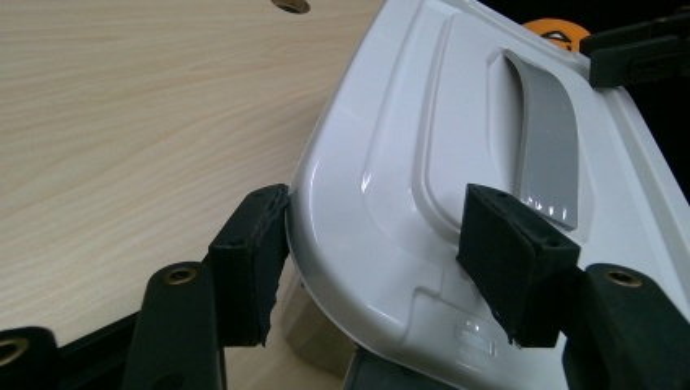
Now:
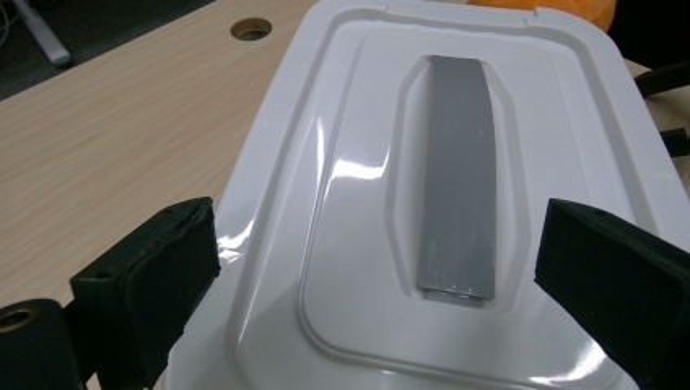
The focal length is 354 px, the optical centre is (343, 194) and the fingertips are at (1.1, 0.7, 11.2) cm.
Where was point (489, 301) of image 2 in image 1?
[574, 230]
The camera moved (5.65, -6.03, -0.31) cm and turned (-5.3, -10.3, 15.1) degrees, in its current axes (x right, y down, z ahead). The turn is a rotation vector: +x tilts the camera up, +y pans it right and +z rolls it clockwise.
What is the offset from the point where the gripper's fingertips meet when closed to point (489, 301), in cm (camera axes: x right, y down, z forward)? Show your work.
Same point in image 1: (574, 230)
Lens distortion: small
Without the rotation = (574, 230) rotated by (5.3, 10.3, -15.1) degrees = (676, 120)
Shift in x = 676 - 489 = 187 px
Pixels from centre = 676 - 343 = 333 px
Depth = (focal length * move right - pixels from centre * move ahead) / shift = (354 * 5.65 - 333 * (-0.31)) / 187 = (2000.1 - (-103.23)) / 187 = 2103.33 / 187 = 11.2 cm
Right of the camera = (x - centre x) * depth / focal length = (489 - 343) * 11.2 / 354 = 4.6 cm
Down from the camera = (y - centre y) * depth / focal length = (301 - 194) * 11.2 / 354 = 3.4 cm
Offset = (right, down, depth) - fingertips = (4.6, 3.4, 11.2) - (1.1, 0.7, 11.2) = (3.5, 2.7, 0.0) cm
Between the fingers? no
